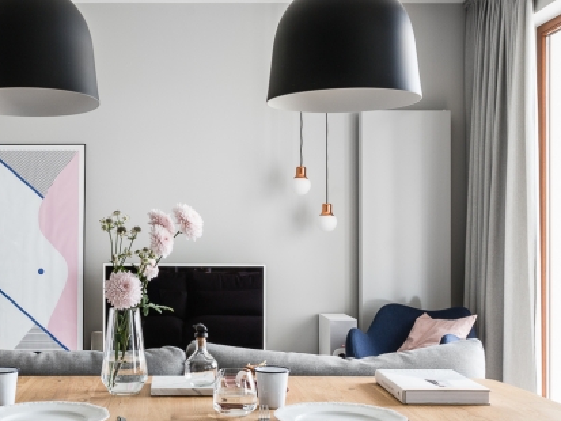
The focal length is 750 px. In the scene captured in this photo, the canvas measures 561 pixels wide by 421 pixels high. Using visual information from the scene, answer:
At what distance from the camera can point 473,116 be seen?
194 inches

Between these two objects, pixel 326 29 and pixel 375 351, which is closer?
pixel 326 29

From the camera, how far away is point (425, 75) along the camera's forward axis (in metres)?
5.15

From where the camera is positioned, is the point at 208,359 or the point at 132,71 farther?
the point at 132,71

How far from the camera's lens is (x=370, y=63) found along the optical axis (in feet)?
5.32

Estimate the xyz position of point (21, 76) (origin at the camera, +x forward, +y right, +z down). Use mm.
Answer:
(1550, -552, -285)

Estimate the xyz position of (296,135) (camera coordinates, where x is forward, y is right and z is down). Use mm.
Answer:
(4985, 91, -490)

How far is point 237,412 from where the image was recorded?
1.60 meters

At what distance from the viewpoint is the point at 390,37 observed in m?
1.65

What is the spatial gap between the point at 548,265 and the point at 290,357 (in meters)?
2.65

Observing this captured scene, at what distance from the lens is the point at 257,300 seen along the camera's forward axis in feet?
15.5

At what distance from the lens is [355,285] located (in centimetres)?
504

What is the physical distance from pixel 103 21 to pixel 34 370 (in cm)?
322

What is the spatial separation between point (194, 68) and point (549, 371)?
9.23 feet

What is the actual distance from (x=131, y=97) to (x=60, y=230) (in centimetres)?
99

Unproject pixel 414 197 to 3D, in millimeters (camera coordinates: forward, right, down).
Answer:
(5012, 844, -80)

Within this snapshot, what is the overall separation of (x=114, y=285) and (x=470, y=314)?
10.6ft

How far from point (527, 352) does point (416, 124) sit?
1603 millimetres

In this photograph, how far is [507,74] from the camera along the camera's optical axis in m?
4.50

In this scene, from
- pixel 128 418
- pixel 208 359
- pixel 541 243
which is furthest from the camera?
pixel 541 243

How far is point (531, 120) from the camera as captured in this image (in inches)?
168

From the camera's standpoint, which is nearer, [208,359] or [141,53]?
[208,359]

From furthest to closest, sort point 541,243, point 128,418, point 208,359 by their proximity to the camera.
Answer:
point 541,243
point 208,359
point 128,418
